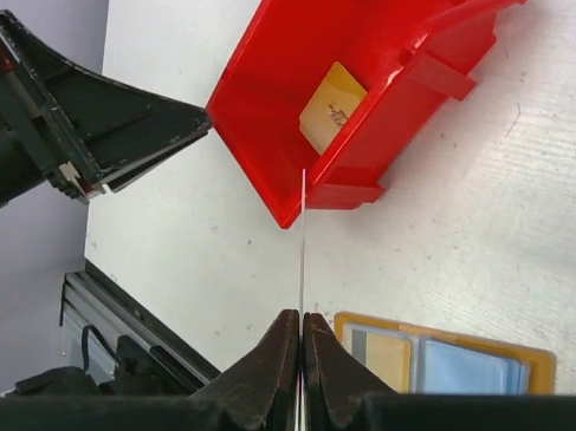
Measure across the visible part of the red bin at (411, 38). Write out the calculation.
Physical span ≈ 12.7 cm
Edge pixels: (255, 17), (425, 121)
Span in the image = √((425 − 255)² + (121 − 17)²) = 199 px
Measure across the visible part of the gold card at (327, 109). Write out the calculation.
Physical span ≈ 6.0 cm
Edge pixels: (307, 139), (352, 76)
Span in the image = √((352 − 307)² + (139 − 76)²) = 77 px
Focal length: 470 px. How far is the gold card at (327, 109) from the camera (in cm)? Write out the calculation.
Depth = focal length × physical span ÷ span in the image = 470 × 6.0 ÷ 77 = 36.6 cm
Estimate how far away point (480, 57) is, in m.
0.277
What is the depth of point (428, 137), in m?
0.308
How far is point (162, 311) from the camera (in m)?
0.545
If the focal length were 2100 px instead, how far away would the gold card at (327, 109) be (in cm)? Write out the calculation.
Depth = focal length × physical span ÷ span in the image = 2100 × 6.0 ÷ 77 = 163.6 cm
